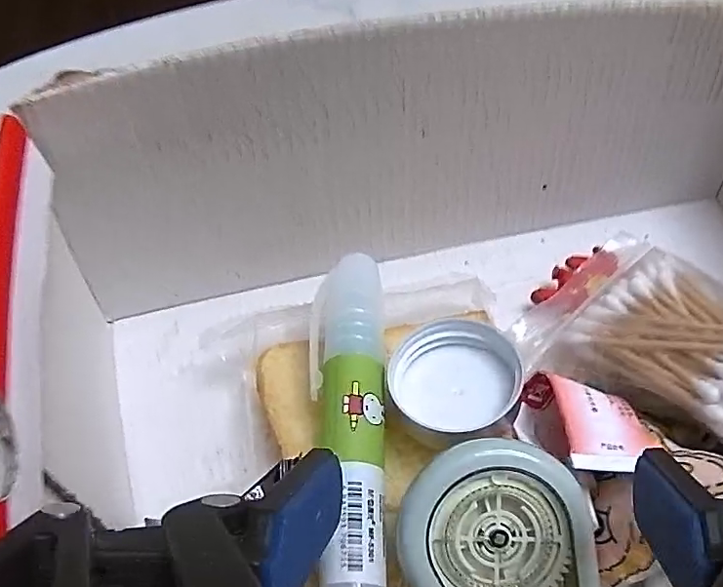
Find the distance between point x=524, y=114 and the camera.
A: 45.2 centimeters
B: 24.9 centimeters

B

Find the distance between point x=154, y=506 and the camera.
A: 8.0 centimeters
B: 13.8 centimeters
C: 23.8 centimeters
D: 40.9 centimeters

C

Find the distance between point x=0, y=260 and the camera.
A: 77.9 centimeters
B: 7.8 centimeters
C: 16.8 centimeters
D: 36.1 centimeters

C

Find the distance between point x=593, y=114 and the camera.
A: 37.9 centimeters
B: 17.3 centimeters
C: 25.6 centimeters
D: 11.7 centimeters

C

